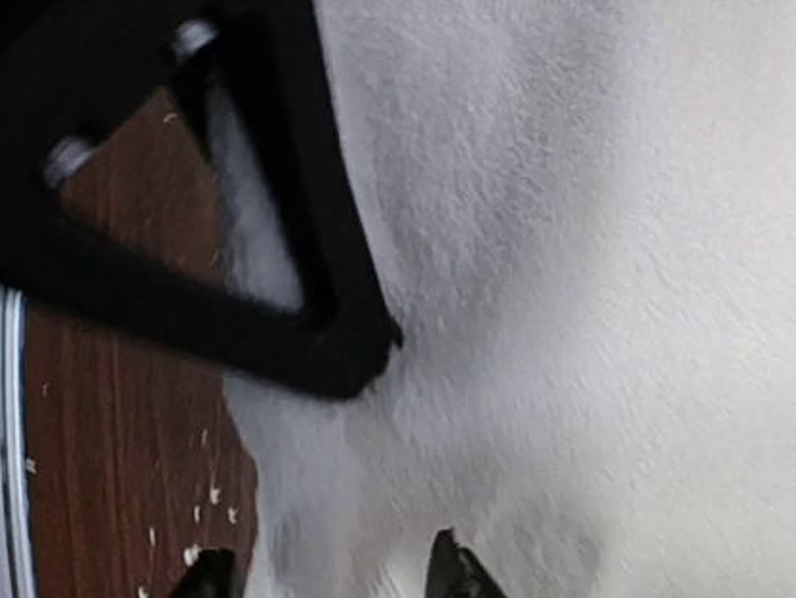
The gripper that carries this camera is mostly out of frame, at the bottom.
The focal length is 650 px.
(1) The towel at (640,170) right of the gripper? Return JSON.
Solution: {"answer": true}
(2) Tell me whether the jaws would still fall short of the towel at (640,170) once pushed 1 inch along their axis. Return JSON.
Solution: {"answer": true}
